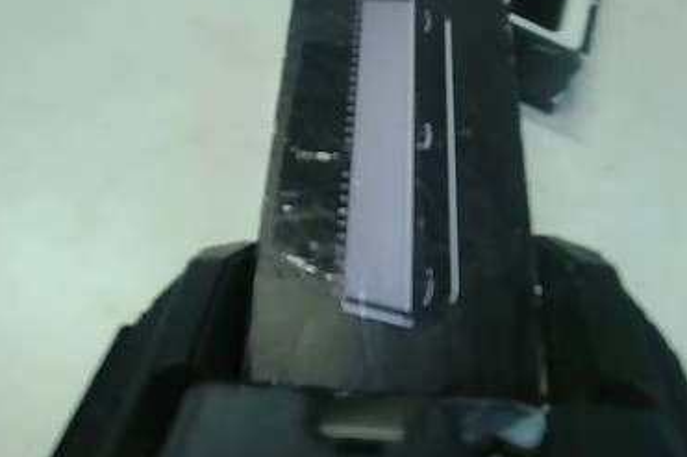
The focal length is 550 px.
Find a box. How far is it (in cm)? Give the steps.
Location: (395, 250)
Edges: (272, 165), (524, 187)
Apparent size = sqrt((524 - 272)**2 + (187 - 165)**2) = 253 px
True size ~ 4.7 cm
Depth = focal length * true size / apparent size = 550 * 4.7 / 253 = 10.2 cm
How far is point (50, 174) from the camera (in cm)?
13.2
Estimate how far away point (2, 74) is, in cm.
14.0
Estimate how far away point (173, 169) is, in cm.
14.3
